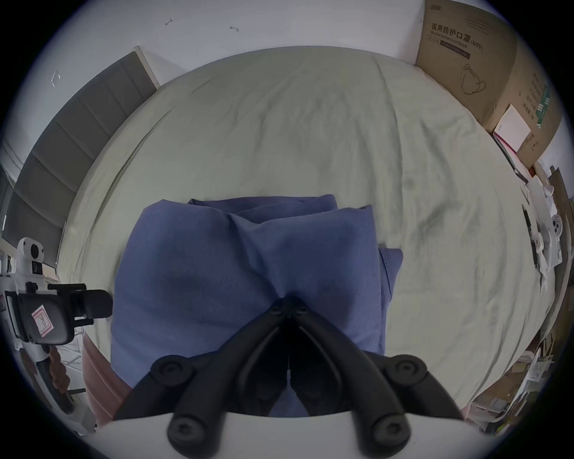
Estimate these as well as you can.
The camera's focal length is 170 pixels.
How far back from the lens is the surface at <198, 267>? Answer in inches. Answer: About 4.3 inches.
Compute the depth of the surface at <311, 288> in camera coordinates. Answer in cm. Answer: 10.0 centimetres from the camera.
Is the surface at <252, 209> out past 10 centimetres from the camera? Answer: yep
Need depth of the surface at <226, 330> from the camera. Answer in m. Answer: Close to 0.099 metres.
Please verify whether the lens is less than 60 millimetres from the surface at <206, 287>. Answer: nope
